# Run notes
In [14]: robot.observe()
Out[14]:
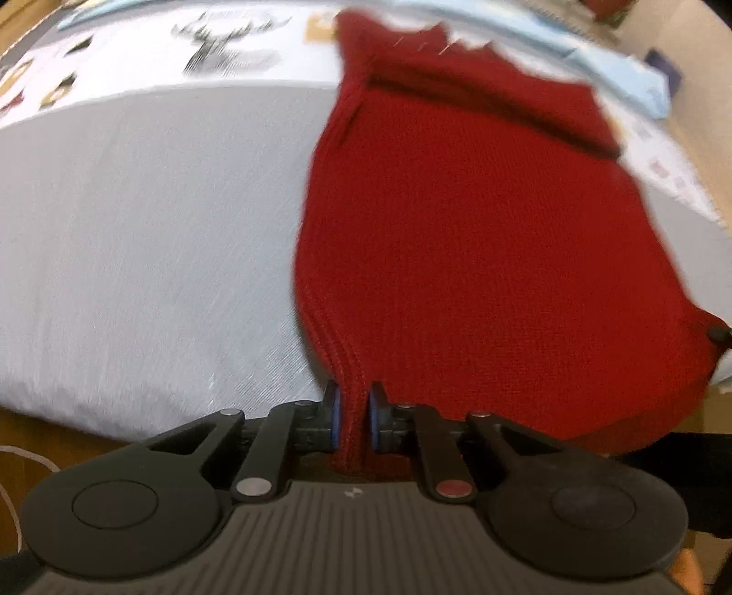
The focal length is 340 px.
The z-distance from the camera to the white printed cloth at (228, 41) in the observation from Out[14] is 328 mm.
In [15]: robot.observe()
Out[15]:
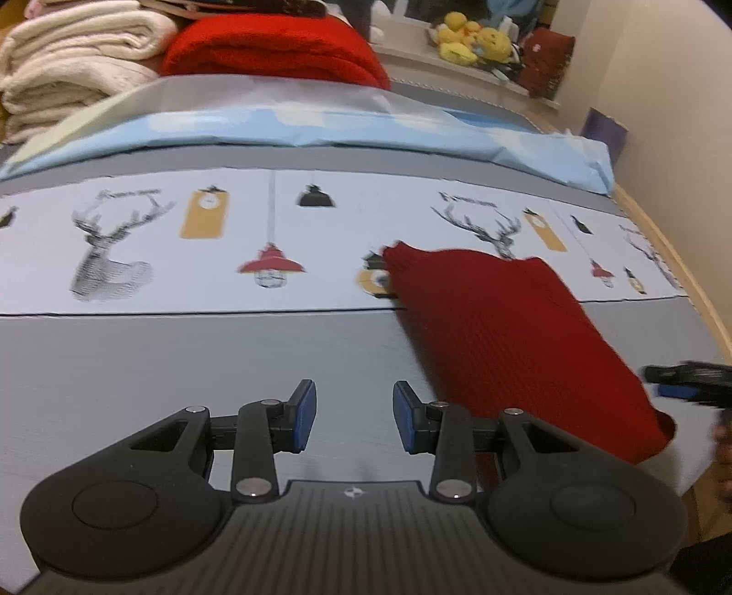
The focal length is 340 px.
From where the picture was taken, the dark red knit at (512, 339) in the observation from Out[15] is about 281 mm away.
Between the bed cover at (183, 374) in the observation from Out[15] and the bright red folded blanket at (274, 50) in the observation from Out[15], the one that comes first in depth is the bed cover.
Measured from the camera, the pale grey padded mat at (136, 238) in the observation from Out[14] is 206 mm away.
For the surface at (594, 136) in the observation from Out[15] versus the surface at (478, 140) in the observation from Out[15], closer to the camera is the surface at (478, 140) in the observation from Out[15].
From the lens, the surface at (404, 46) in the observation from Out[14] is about 326 mm away.
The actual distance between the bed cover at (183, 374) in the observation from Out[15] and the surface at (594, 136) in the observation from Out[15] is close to 1657 mm.
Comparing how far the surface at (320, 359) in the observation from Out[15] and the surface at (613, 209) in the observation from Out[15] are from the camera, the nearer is the surface at (320, 359) in the observation from Out[15].
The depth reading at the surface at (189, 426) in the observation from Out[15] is 81 mm.
